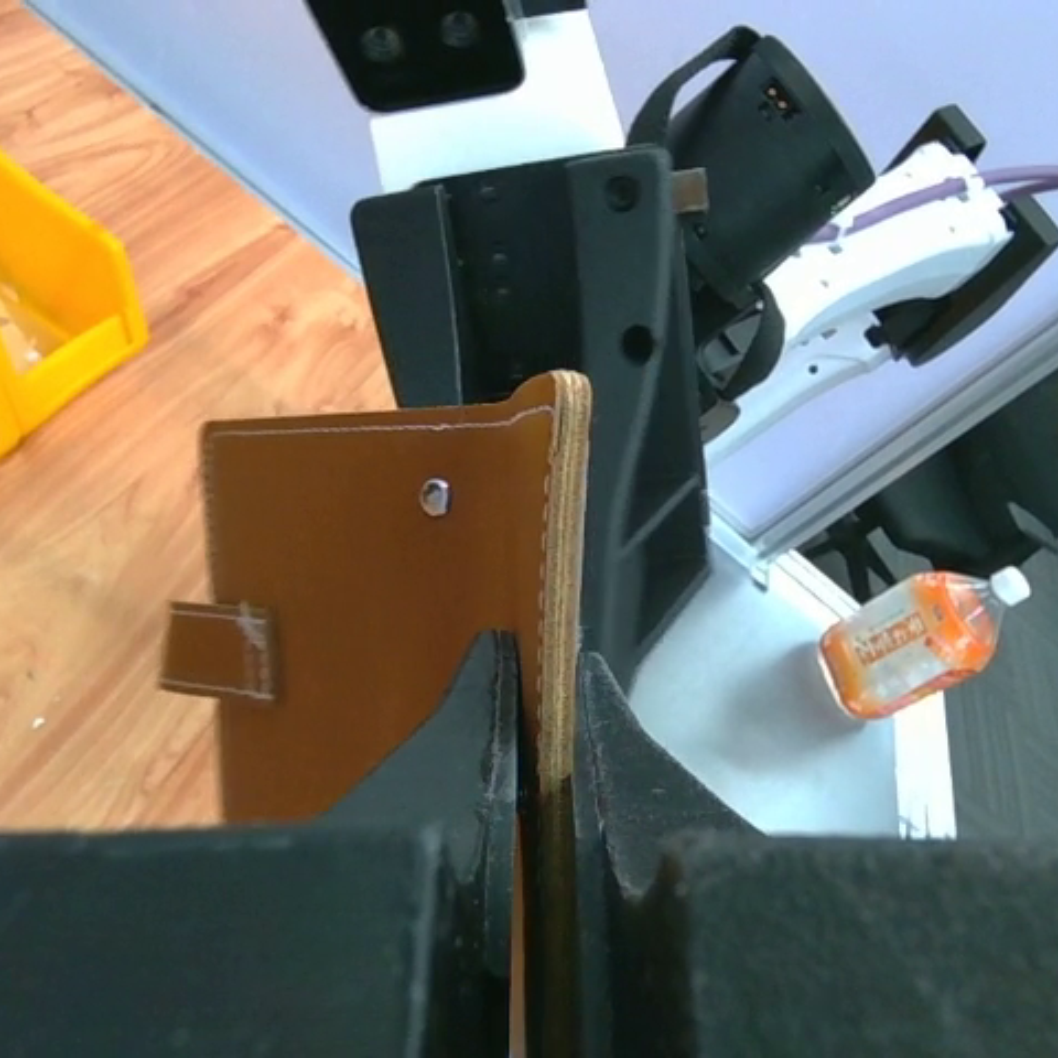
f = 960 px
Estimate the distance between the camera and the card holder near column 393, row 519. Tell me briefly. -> 16.8 centimetres or so.
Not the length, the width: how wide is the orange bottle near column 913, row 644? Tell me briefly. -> Close to 10.3 centimetres.
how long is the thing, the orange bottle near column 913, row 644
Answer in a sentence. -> It's 20.2 centimetres long.
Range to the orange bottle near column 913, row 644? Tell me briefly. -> Maybe 86.9 centimetres.
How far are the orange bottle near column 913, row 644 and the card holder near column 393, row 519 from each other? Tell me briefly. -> Just about 79.2 centimetres.
